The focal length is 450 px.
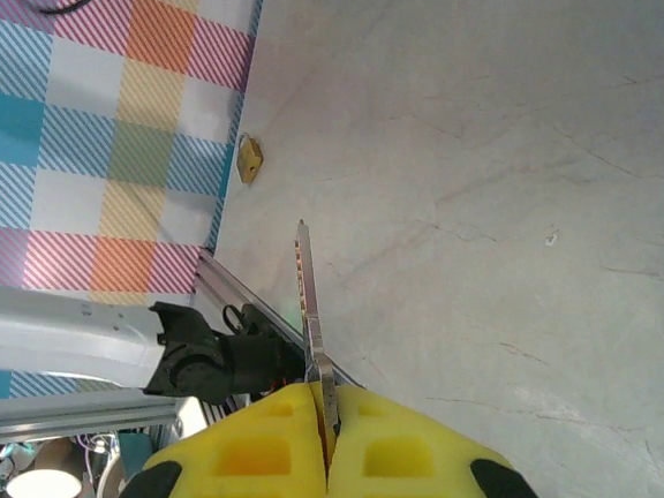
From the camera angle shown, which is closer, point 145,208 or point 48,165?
point 48,165

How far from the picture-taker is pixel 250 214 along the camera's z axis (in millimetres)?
609

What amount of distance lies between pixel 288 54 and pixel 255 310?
0.323 metres

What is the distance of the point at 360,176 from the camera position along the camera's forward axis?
0.422 m

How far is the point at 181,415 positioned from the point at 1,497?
40.3 cm

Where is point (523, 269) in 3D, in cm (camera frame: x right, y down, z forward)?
(11.8, 1.2, 28.2)

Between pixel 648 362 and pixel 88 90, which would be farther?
pixel 88 90

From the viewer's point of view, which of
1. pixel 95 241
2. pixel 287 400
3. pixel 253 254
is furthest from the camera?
pixel 95 241

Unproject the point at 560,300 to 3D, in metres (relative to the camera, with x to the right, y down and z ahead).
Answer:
(0.131, 0.029, 0.262)

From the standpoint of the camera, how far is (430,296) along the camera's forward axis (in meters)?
0.341

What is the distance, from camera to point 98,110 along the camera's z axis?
0.620m

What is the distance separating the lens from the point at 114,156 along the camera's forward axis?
2.122 feet

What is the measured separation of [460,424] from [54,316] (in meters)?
0.317

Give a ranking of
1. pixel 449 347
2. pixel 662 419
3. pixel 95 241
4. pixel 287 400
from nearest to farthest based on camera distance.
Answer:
pixel 287 400 < pixel 662 419 < pixel 449 347 < pixel 95 241

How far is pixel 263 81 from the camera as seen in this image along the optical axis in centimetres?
61.7

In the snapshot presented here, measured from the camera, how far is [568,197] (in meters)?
0.263

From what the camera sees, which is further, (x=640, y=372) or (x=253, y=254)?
(x=253, y=254)

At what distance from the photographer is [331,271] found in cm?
44.6

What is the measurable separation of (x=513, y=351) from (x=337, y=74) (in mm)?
326

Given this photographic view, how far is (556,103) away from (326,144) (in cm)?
24.6

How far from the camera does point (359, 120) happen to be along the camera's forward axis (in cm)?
43.2

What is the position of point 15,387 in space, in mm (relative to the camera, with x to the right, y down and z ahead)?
(-464, 204, 647)

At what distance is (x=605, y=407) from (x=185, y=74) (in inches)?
26.02
